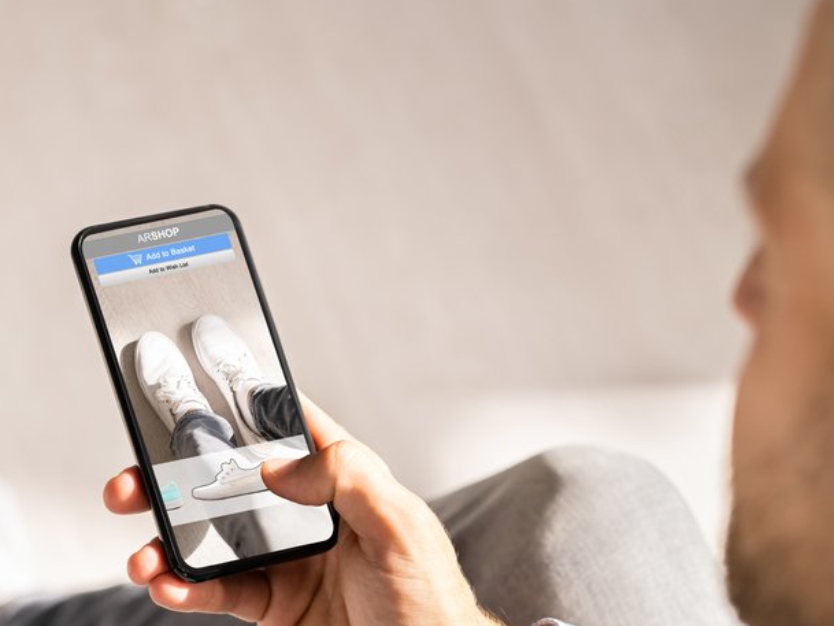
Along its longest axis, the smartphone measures 6.9 inches.
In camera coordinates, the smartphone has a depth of 37.4 inches.
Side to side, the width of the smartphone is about 3.3 inches.
